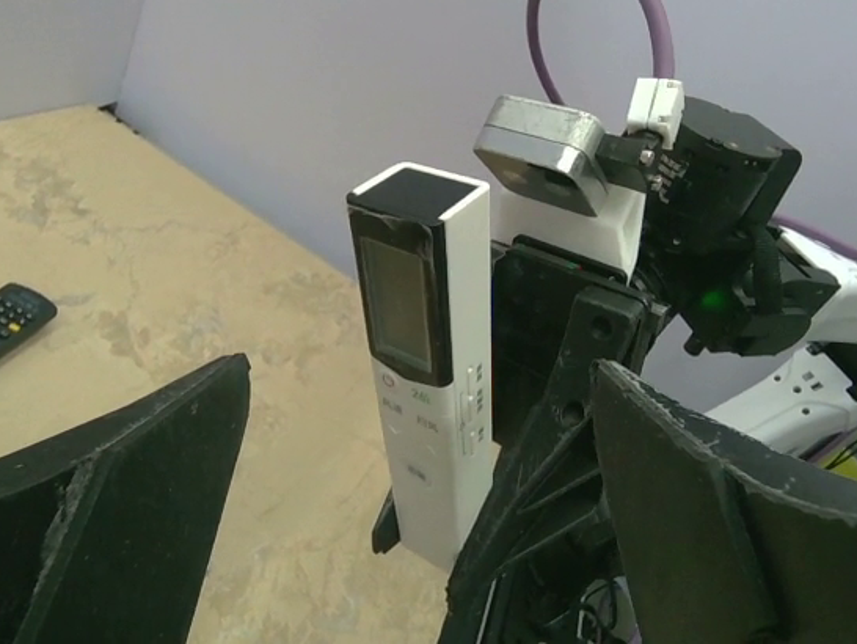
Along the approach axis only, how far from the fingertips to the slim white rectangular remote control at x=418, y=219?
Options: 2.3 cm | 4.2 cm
2.3 cm
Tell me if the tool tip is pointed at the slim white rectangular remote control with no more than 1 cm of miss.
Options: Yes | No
No
